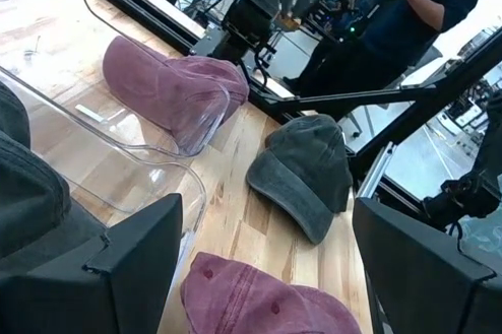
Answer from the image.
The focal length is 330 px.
- Would it be wrong to say the grey hat at (x=2, y=219) is in the right half of the picture?
= yes
- After mirroring the image horizontally, which of the two has the smaller x coordinate, the maroon hat at (x=187, y=91) or the grey hat at (x=2, y=219)?
= the maroon hat
- With view-space z negative in front of the camera, would the grey hat at (x=2, y=219) or the maroon hat at (x=187, y=91) have a z of smaller magnitude? Answer the grey hat at (x=2, y=219) or the maroon hat at (x=187, y=91).
= the grey hat
- Does `assert z(the maroon hat at (x=187, y=91)) <= z(the grey hat at (x=2, y=219))` pass, with z the distance along the camera's optical axis?
= no
